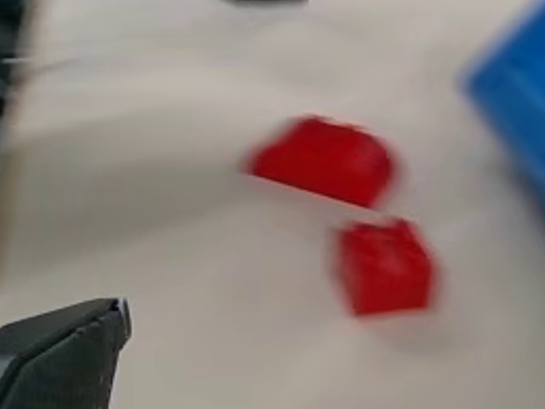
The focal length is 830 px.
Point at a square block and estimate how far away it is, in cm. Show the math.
Location: (385, 266)
Opposite edges: (335, 273), (432, 263)
Apparent size = √((432 - 335)² + (273 - 263)²) = 98 px
Real size ≈ 3.6 cm
Distance = focal length · real size / apparent size = 830 · 3.6 / 98 = 30.5 cm
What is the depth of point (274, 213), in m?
0.340
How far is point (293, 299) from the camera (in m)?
0.294
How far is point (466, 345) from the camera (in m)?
0.279
